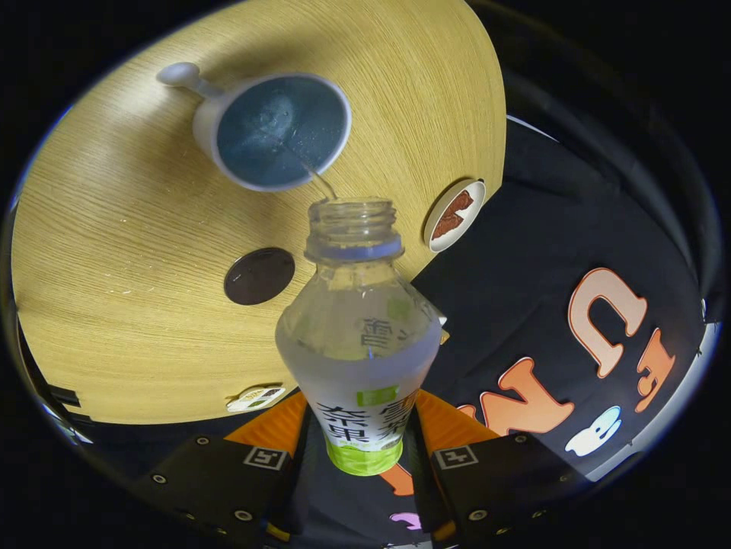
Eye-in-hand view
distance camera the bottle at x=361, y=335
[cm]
approx. 7.6 centimetres
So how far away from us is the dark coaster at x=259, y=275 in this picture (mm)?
approx. 361 millimetres
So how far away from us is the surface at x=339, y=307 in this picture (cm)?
approx. 8.0 centimetres
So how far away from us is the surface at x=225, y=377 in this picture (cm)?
approx. 49.2 centimetres
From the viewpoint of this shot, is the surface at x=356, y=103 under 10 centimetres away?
no
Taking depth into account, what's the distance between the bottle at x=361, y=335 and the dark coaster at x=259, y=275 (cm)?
approx. 32.9 centimetres
